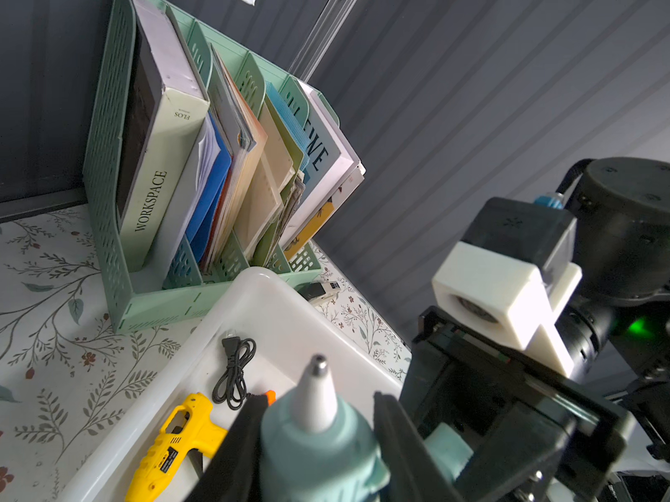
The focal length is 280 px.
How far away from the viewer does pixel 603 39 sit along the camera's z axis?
47.9 cm

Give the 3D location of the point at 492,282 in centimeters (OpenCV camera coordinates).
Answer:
(5.5, 1.0, 10.4)

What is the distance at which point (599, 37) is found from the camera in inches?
18.89

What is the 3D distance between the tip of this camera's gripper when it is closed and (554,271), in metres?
0.10

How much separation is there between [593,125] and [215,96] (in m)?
0.62

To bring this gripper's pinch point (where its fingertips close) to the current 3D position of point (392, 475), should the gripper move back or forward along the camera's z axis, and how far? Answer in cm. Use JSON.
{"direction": "back", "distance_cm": 2.2}

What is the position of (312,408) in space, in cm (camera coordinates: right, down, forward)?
(-0.6, 3.9, 7.4)

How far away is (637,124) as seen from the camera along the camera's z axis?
1.640 ft

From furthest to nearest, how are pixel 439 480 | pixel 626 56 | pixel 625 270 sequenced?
1. pixel 626 56
2. pixel 625 270
3. pixel 439 480

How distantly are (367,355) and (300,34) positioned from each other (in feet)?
1.97

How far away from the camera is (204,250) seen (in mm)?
404

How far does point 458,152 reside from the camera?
60.5cm

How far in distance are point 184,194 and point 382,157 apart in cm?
48.2

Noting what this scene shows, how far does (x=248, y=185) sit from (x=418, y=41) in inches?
18.01

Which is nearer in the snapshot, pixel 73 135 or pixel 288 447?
pixel 288 447

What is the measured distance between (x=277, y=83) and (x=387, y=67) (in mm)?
272

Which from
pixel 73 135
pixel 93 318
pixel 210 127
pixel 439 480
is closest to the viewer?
pixel 439 480

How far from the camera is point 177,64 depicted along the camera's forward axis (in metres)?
0.26

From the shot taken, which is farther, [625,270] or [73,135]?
[73,135]

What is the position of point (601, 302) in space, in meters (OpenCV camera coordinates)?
(0.166, 0.030, 0.188)

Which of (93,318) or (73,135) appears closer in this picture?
(93,318)

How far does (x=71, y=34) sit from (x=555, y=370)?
0.49 meters

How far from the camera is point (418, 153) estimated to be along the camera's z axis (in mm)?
635

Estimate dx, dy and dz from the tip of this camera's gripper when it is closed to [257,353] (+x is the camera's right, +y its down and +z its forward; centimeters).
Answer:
(-11.9, 10.4, 35.0)

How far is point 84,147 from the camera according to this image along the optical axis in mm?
385

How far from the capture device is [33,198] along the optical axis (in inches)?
14.50

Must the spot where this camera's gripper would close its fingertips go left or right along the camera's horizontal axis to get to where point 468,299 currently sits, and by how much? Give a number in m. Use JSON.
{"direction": "right", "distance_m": 0.055}
